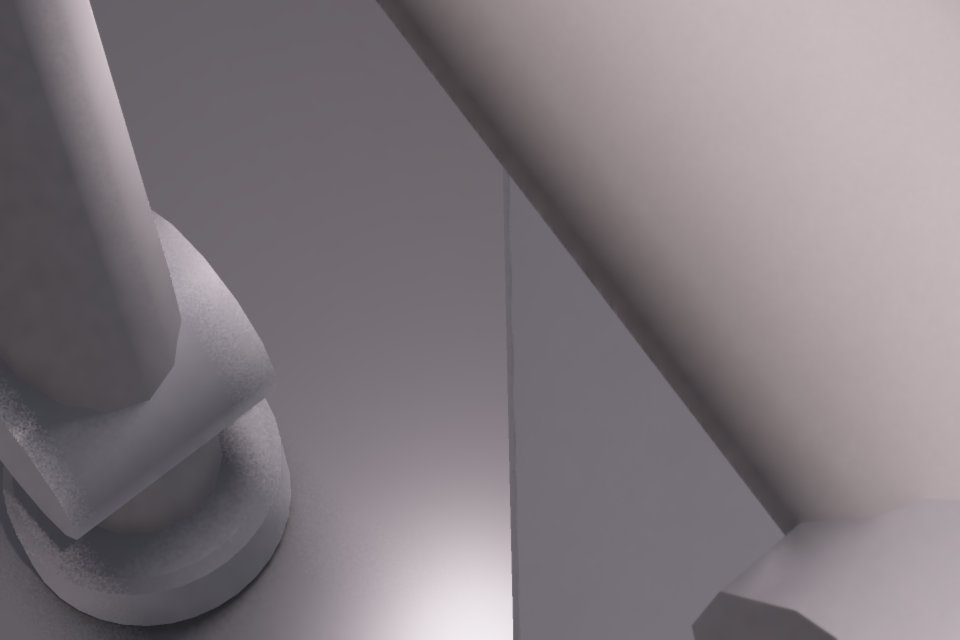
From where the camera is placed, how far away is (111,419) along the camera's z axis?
2.310ft

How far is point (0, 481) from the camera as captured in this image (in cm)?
83.1

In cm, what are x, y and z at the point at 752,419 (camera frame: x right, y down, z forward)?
(2.9, 1.0, 24.6)

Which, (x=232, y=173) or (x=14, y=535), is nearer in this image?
(x=14, y=535)

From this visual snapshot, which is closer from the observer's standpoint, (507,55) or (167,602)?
(507,55)

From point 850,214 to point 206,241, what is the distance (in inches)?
25.98

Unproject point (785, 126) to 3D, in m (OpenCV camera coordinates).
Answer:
(0.030, -0.019, 0.232)

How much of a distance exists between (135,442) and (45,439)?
0.095 ft

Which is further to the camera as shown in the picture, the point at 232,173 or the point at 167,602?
the point at 232,173

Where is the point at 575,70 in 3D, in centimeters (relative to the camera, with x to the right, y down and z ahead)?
(1.0, -2.5, 23.8)

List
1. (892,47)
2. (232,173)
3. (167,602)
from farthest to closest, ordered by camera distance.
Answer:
(232,173) → (167,602) → (892,47)

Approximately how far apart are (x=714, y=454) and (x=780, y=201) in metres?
1.284

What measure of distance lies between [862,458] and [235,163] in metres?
0.673

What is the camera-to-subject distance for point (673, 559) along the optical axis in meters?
1.473

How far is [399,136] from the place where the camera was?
0.897m

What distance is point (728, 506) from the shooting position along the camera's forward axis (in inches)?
58.64

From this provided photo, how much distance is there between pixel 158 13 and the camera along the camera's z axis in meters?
0.930

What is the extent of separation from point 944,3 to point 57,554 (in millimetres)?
582

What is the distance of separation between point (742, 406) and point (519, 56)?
4.3 centimetres

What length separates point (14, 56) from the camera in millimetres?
549

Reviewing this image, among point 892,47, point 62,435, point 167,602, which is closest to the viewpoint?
point 892,47

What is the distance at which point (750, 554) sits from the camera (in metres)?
1.472

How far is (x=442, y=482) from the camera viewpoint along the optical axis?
823mm
